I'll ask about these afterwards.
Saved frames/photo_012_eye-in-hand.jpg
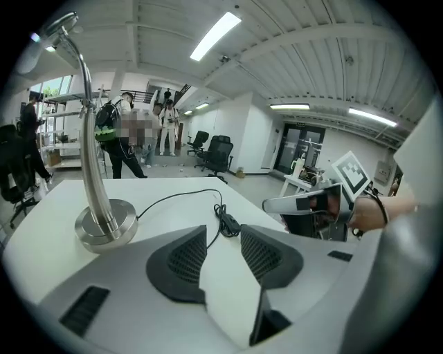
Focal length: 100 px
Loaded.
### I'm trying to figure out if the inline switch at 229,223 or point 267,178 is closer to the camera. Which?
The inline switch at 229,223

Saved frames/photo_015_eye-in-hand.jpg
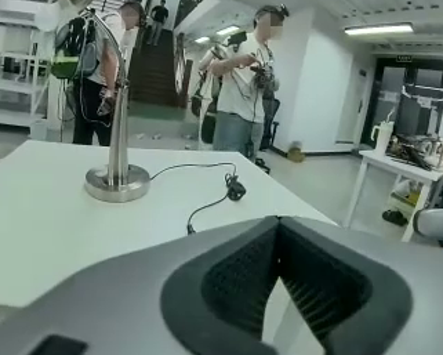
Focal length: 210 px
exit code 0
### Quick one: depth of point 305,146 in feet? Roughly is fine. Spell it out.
Twelve feet

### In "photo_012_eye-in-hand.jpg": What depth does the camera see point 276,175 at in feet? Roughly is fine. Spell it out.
Fourteen feet

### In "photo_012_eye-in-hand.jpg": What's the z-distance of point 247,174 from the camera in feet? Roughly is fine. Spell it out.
Thirteen feet

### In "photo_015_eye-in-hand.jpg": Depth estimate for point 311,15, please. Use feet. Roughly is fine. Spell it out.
Nine feet

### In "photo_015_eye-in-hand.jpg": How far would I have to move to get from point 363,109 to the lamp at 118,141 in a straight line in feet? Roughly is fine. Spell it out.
Seventeen feet

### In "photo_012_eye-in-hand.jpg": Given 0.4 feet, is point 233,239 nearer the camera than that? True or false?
False

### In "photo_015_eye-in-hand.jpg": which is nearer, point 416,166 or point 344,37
Point 416,166

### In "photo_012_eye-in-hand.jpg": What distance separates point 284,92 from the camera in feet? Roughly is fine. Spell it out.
Eight feet

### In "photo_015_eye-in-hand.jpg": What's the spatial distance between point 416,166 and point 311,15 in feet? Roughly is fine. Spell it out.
Ten feet

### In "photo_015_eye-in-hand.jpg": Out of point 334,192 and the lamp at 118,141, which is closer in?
The lamp at 118,141

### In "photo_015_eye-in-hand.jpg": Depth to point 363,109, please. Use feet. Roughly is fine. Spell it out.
Thirteen feet

